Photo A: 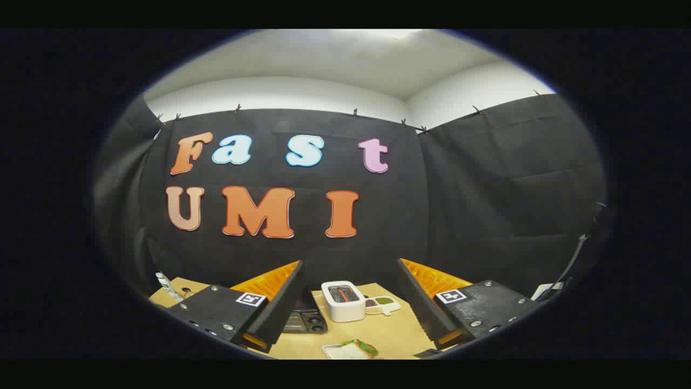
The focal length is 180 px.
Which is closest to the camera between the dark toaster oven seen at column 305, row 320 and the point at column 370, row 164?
The dark toaster oven seen at column 305, row 320
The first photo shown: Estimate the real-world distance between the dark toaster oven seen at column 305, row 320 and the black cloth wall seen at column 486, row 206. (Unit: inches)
38.8 in
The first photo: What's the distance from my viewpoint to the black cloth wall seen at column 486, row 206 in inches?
29.2 in
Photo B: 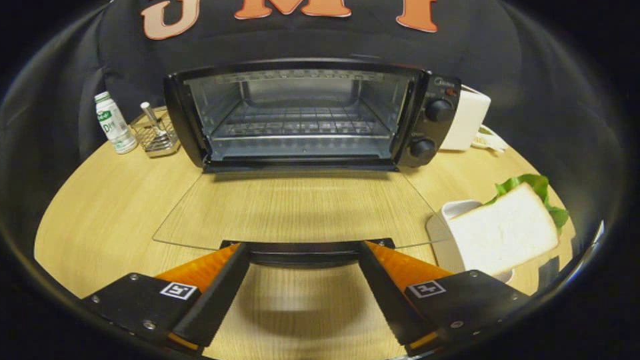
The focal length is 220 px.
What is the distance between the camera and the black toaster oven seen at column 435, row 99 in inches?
8.7 in
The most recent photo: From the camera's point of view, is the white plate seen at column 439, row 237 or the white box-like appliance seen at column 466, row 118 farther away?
The white box-like appliance
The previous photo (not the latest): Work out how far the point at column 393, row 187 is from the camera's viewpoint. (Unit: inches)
41.7 in
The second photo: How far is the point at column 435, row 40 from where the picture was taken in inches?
21.0 in
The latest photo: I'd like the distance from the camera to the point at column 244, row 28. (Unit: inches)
20.1 in
